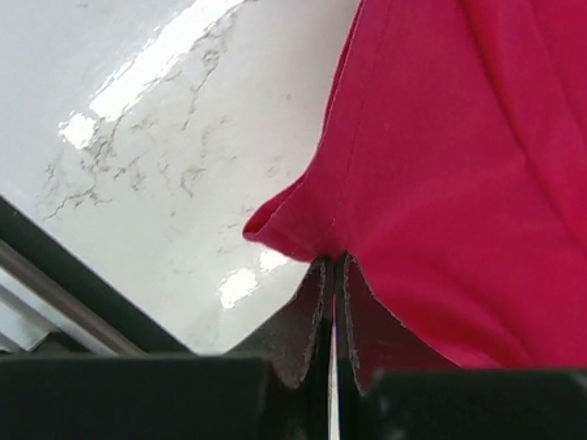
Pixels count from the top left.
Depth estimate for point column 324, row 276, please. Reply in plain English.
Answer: Point column 324, row 276 is at a depth of 0.126 m.
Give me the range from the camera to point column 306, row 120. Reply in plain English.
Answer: The picture puts point column 306, row 120 at a depth of 0.303 m.
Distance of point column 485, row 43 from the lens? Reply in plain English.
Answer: In camera coordinates, point column 485, row 43 has a depth of 0.273 m.
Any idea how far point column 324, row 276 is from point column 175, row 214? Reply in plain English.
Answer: The segment joining point column 324, row 276 and point column 175, row 214 has a length of 0.217 m.
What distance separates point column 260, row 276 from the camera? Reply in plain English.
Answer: In camera coordinates, point column 260, row 276 has a depth of 0.347 m.
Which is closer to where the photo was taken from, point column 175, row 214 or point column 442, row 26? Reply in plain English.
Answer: Of point column 175, row 214 and point column 442, row 26, nearest the camera position is point column 442, row 26.
